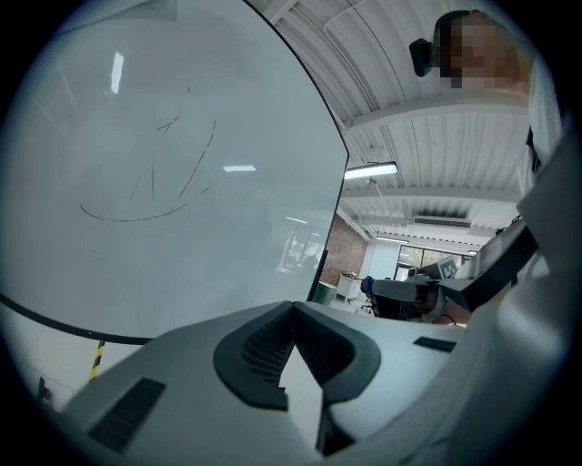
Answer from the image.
| pixel (275, 193) z-depth (metres) | 0.37 |
| pixel (234, 252) z-depth (metres) | 0.30 |
| pixel (384, 179) z-depth (metres) | 2.52 |
| pixel (396, 196) z-depth (metres) | 2.54 |
| pixel (352, 192) z-depth (metres) | 3.48 |
| pixel (291, 187) z-depth (metres) | 0.41 |
| camera depth of pixel (395, 249) (metres) | 4.41 |
| dist pixel (384, 179) to pixel (275, 193) (metres) | 3.14 |
